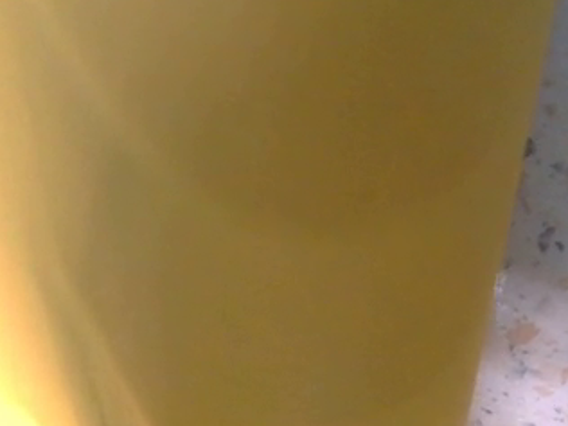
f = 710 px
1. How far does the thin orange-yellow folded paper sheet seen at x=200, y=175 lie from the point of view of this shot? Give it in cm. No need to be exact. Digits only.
8
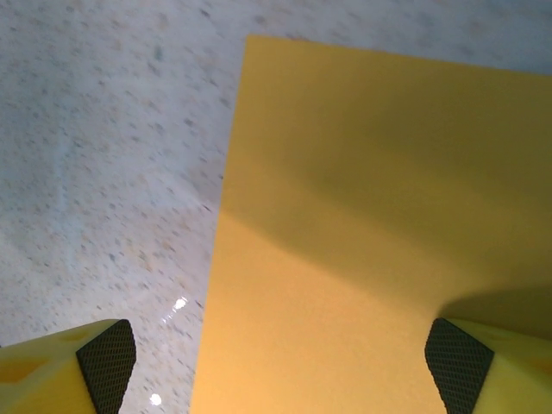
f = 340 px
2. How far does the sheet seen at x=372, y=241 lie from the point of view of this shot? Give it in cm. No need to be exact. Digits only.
10
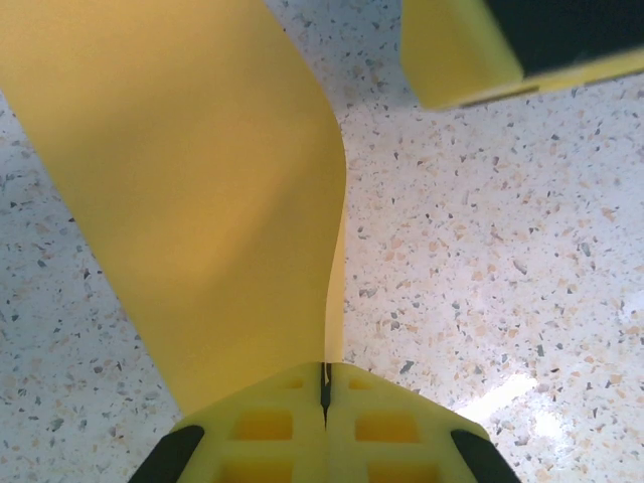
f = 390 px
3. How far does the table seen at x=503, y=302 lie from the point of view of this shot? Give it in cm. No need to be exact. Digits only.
14
